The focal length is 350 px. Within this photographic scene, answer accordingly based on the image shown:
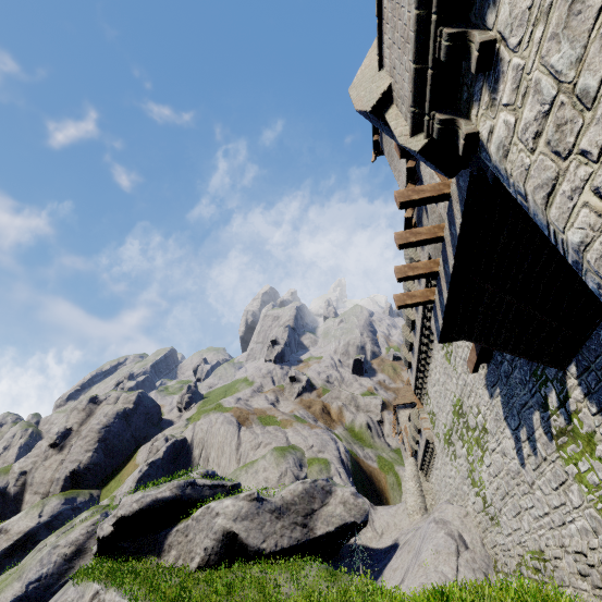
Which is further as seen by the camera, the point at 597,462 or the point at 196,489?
the point at 196,489

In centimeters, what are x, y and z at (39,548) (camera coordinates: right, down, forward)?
(-2387, 2272, 3328)

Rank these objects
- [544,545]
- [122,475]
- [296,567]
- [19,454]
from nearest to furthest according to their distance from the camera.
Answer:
[544,545], [296,567], [122,475], [19,454]

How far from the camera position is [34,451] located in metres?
59.3

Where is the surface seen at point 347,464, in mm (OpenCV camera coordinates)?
(6358, 21727, 46197)

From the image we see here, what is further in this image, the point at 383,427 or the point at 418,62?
the point at 383,427

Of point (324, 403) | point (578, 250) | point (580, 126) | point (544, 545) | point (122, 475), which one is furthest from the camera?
point (324, 403)

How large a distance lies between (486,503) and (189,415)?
68416 millimetres

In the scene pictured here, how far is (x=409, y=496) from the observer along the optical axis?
113 ft

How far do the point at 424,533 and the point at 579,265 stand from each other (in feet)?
85.0

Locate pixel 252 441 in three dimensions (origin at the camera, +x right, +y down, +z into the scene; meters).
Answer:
(-6.77, 19.90, 49.78)

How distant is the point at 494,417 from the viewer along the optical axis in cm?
1484

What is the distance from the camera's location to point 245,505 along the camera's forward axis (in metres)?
24.5

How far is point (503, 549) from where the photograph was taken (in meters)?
16.5

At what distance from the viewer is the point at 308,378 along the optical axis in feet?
245

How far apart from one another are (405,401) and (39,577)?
37.7 m

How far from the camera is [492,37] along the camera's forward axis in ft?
12.1

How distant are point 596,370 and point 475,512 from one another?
16.8 metres

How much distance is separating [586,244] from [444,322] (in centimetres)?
978

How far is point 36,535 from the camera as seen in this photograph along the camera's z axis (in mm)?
45534

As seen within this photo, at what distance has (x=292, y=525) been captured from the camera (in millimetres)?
25449

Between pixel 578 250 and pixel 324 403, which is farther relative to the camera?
pixel 324 403

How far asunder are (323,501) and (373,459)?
28.5 meters
